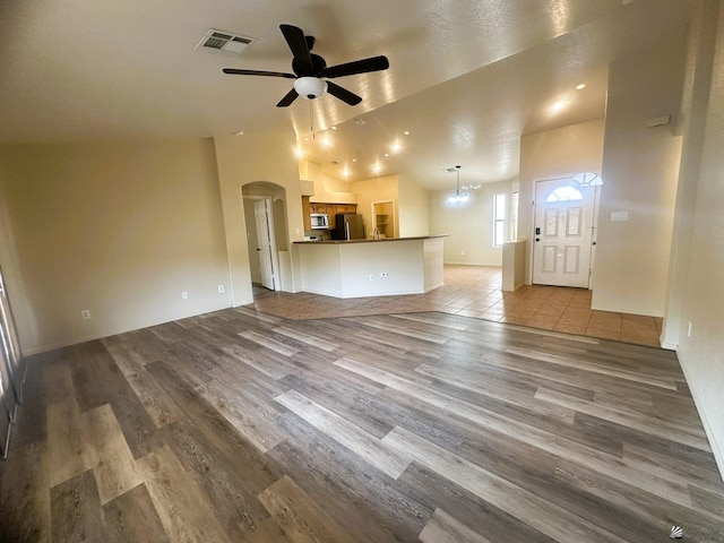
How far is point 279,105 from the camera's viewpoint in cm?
310

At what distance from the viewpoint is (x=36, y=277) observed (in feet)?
12.2

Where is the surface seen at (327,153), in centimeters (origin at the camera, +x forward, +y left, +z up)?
(765, 90, 309)

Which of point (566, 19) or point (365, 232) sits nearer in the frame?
point (566, 19)

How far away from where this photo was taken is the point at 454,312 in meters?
4.34

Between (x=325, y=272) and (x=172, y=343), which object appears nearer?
(x=172, y=343)

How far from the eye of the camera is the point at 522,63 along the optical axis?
12.0 ft

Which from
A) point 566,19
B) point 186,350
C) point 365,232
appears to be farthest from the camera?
point 365,232

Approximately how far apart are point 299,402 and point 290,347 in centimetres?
115

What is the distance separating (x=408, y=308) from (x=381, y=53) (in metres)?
3.33

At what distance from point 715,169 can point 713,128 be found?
40cm

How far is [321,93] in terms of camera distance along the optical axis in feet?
8.38

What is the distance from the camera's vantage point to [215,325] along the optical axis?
14.5 ft

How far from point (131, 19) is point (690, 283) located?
4.79 m

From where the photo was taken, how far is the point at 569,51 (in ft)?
11.0

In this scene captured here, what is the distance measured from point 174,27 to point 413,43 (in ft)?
6.46

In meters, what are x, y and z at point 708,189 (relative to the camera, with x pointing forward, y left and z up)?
(2.18, -2.58, 0.61)

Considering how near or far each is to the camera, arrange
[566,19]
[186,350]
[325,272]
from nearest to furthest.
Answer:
[566,19] < [186,350] < [325,272]

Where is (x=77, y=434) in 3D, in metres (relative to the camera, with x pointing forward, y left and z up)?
(2.11, 2.05, -1.18)

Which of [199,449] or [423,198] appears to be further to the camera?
[423,198]

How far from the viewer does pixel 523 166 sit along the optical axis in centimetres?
579

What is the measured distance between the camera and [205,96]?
3361 mm

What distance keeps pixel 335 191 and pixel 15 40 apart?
776 centimetres
